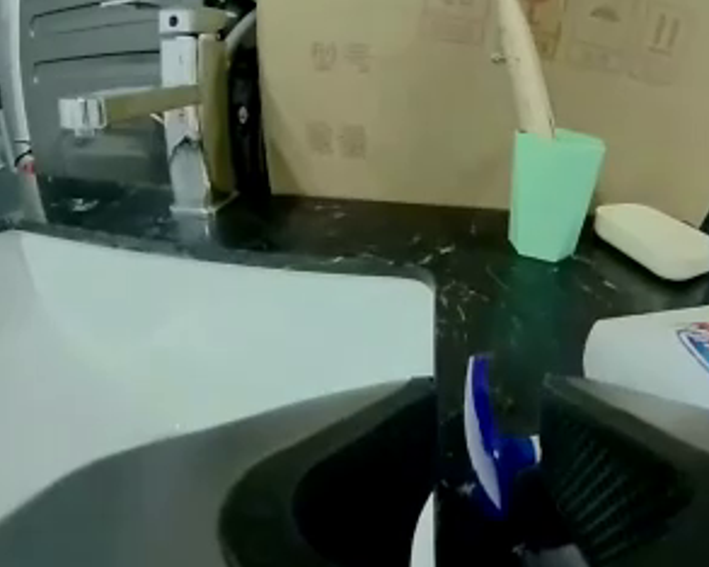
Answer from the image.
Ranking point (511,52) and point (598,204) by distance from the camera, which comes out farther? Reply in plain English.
That's point (598,204).

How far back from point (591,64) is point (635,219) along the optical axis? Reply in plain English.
Something like 34 mm.

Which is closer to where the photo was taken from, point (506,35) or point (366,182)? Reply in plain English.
Should be point (506,35).

